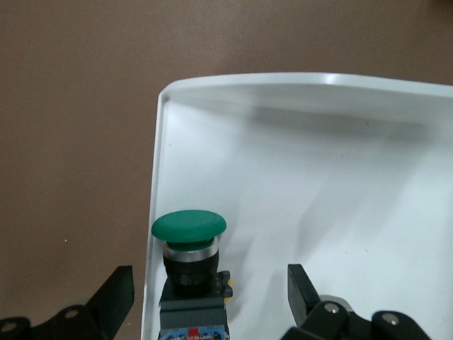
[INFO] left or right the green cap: Left.
